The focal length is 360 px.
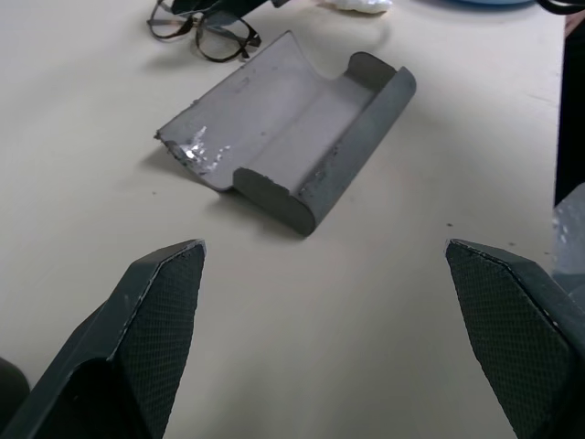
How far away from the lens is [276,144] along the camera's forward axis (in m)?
0.266

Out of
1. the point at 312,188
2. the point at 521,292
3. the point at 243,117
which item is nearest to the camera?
the point at 521,292

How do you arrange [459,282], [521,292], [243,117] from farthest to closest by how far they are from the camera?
[243,117] → [459,282] → [521,292]

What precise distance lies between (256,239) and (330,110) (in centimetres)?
13.5

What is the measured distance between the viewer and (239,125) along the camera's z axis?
0.883ft

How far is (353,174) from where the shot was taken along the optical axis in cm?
23.1

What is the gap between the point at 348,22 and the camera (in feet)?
1.263

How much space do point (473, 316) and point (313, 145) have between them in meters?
0.197

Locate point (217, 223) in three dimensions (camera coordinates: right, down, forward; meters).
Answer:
(-0.047, 0.002, 0.225)

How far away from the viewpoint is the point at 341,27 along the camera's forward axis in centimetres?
37.6

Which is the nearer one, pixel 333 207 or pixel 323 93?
pixel 333 207

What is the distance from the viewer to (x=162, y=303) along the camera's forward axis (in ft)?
0.235

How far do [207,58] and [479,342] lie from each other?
0.330m

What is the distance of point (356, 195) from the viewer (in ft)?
0.788

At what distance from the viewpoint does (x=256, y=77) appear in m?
0.291

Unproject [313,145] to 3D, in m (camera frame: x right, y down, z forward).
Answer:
(0.016, -0.056, 0.266)

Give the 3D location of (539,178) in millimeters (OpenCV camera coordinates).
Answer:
(179, -31, 257)

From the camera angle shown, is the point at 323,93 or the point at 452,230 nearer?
the point at 452,230

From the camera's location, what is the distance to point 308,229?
0.217m

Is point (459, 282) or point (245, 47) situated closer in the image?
point (459, 282)

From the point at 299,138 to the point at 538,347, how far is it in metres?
0.228

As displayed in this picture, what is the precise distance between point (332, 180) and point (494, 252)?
0.139 metres

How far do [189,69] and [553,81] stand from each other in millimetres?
339
